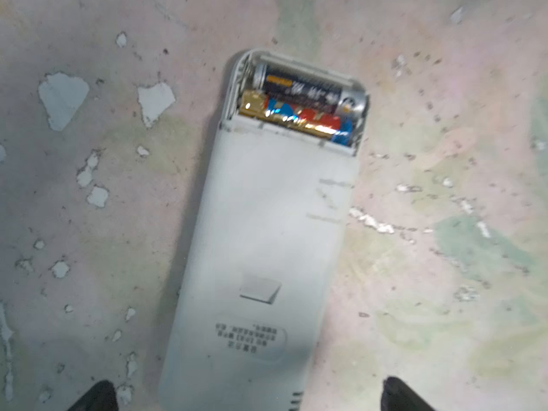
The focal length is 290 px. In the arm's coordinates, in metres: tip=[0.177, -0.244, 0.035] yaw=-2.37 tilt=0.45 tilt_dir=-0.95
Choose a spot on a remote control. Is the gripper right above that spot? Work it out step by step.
Remote control: pixel (258, 252)
Going straight down, the gripper lands at: (240, 370)
Gap right in the picture ≈ 0.007 m
Gap up in the picture ≈ 0.040 m
Picture right, in the arm's axes = (cos(yaw), sin(yaw)) = (cos(-2.37), sin(-2.37)) = (-0.717, -0.697)
Picture up, in the arm's axes = (-sin(yaw), cos(yaw)) = (0.697, -0.717)
Move = gap right × picture right + gap up × picture up = 0.007 × (-0.717, -0.697) + 0.040 × (0.697, -0.717) = (0.023, -0.034) m
Goal = tip + move = (0.177, -0.244) + (0.023, -0.034) = (0.200, -0.278) m
Length of the move = √(0.023² + (-0.034)²) = 0.041 m
Lined up (within 0.02 m)? 0.041 ≥ 0.02, so no
